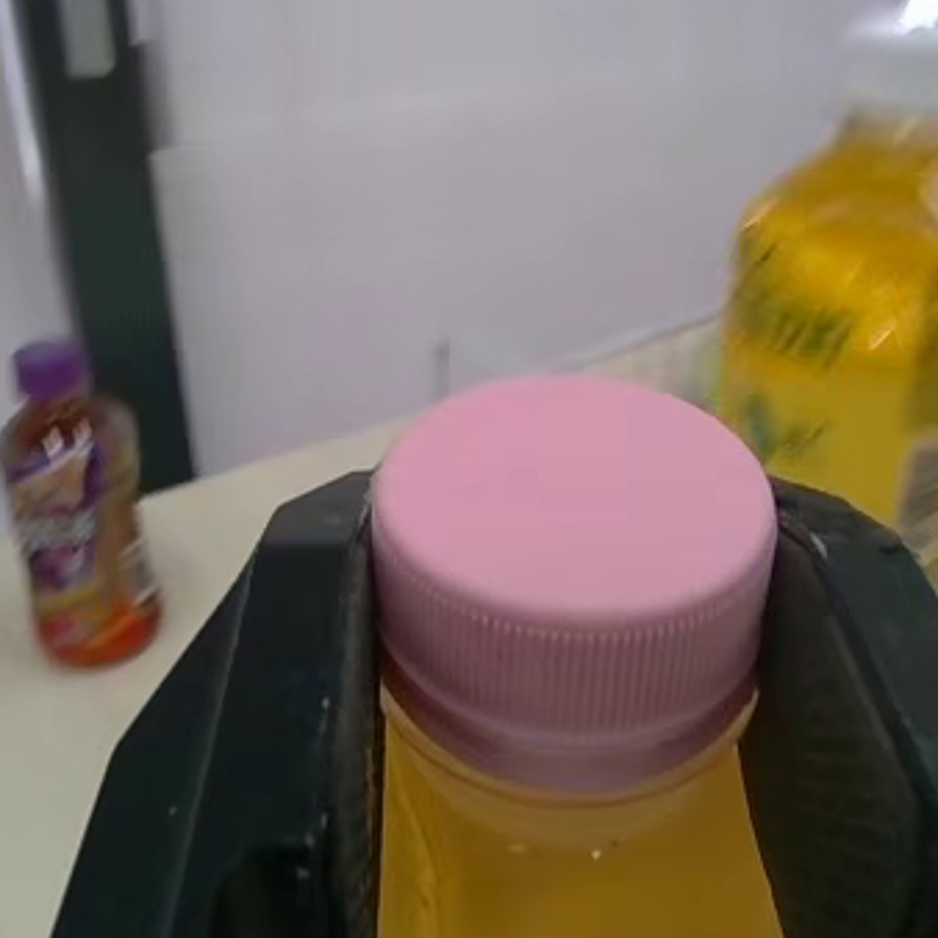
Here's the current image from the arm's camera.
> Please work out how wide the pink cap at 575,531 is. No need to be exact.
about 3 centimeters
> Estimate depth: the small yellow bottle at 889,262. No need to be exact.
about 22 centimeters
